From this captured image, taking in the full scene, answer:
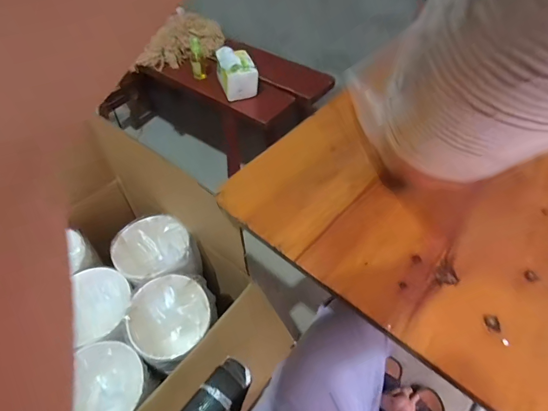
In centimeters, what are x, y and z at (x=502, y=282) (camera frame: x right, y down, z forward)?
(28.1, 9.5, 43.4)

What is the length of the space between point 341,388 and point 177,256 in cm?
39.2

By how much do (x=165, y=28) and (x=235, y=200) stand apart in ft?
3.013

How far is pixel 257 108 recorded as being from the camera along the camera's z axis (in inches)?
40.19

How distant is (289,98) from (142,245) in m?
0.628

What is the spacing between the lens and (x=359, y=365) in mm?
520

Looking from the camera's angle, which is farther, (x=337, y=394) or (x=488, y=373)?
(x=337, y=394)

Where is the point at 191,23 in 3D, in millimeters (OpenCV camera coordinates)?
(-288, -630, 1144)

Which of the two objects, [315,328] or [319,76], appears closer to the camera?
[315,328]

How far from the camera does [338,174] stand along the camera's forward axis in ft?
1.776

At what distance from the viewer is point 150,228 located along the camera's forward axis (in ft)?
2.470

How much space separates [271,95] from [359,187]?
2.024 ft

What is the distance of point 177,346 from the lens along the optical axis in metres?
0.591

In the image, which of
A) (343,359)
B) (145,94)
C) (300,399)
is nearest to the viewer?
(300,399)

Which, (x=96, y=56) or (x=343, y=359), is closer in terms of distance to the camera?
(x=343, y=359)

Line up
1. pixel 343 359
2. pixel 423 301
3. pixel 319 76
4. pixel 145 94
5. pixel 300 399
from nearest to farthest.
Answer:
pixel 423 301 < pixel 300 399 < pixel 343 359 < pixel 319 76 < pixel 145 94

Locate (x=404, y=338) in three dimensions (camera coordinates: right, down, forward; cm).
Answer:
(14.4, 14.7, 38.1)

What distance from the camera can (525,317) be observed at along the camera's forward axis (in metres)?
0.404

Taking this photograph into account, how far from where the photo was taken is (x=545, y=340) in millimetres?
388

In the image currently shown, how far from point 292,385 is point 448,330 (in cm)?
22.0

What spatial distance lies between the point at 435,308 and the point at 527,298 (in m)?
0.117

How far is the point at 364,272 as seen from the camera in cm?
43.2

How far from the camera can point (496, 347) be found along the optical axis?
0.379 metres
